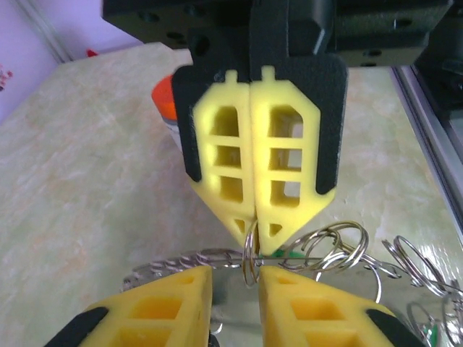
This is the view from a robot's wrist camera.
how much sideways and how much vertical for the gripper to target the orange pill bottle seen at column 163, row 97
Adjust 6.4 cm left and 0.9 cm up.
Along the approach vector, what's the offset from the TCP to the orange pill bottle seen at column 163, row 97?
17.8 cm along the approach axis.
